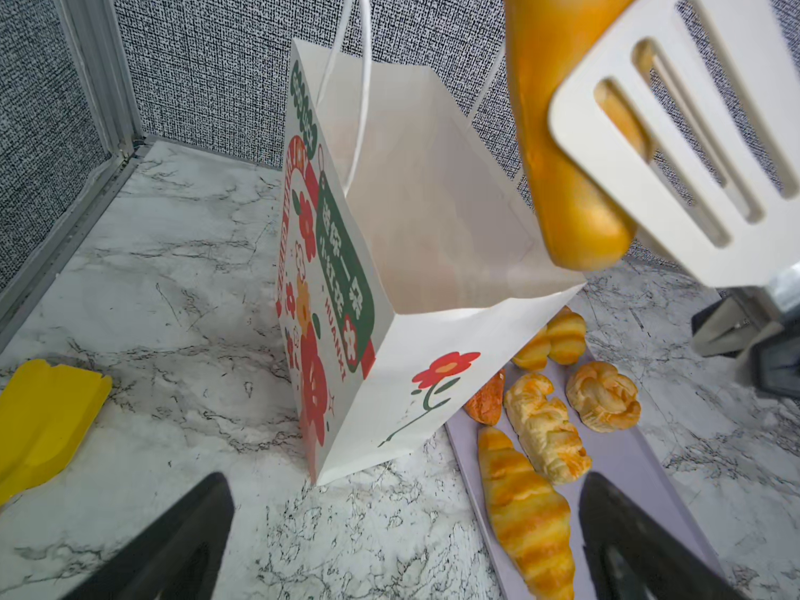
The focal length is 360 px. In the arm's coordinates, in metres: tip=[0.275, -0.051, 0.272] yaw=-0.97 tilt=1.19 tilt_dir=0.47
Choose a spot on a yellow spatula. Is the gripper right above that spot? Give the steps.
Yellow spatula: pixel (37, 415)
Going straight down, the gripper lands at: (298, 577)
Error right in the picture ≈ -0.222 m
Error up in the picture ≈ 0.094 m
Picture right, in the arm's axes = (cos(yaw), sin(yaw)) = (cos(-0.97), sin(-0.97)) = (0.565, -0.825)
Picture up, in the arm's axes = (-sin(yaw), cos(yaw)) = (0.825, 0.565)
Move = error right · picture right + error up · picture up = -0.222 · (0.565, -0.825) + 0.094 · (0.825, 0.565) = (-0.048, 0.236) m
Target = tip + move = (0.275, -0.051) + (-0.048, 0.236) = (0.227, 0.185) m
Distance to move = √((-0.048)² + 0.236²) = 0.241 m
Lined up (within 0.02 m)? 0.241 ≥ 0.02, so no
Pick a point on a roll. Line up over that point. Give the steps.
Roll: pixel (561, 160)
Going straight down, the gripper lands at: (298, 577)
Error right in the picture ≈ 0.026 m
Error up in the picture ≈ 0.064 m
Picture right, in the arm's axes = (cos(yaw), sin(yaw)) = (cos(-0.97), sin(-0.97)) = (0.565, -0.825)
Picture up, in the arm's axes = (-sin(yaw), cos(yaw)) = (0.825, 0.565)
Move = error right · picture right + error up · picture up = 0.026 · (0.565, -0.825) + 0.064 · (0.825, 0.565) = (0.067, 0.015) m
Target = tip + move = (0.275, -0.051) + (0.067, 0.015) = (0.342, -0.036) m
Distance to move = √(0.067² + 0.015²) = 0.069 m
Lined up before moving (within 0.02 m)? 0.069 ≥ 0.02, so no
